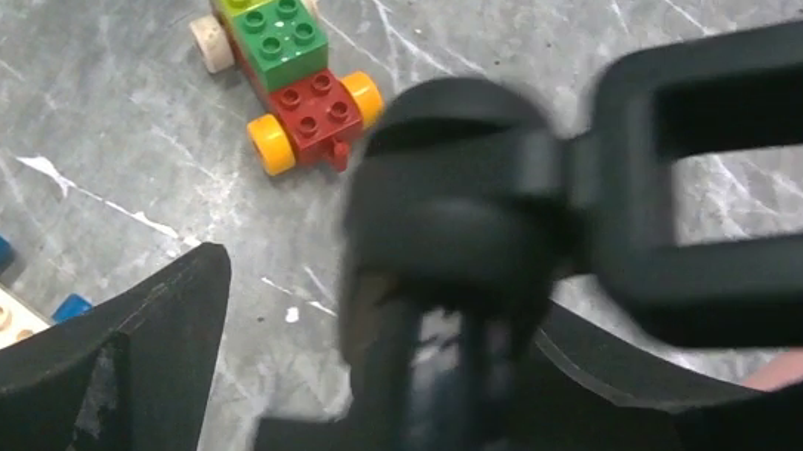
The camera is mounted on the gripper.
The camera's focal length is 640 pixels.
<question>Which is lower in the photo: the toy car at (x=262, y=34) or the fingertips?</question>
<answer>the fingertips</answer>
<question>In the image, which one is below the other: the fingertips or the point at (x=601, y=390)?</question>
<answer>the point at (x=601, y=390)</answer>
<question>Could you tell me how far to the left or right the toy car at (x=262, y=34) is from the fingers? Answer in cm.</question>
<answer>left 3.9cm</answer>
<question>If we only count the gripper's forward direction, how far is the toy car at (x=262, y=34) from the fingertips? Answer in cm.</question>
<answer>15.0cm</answer>
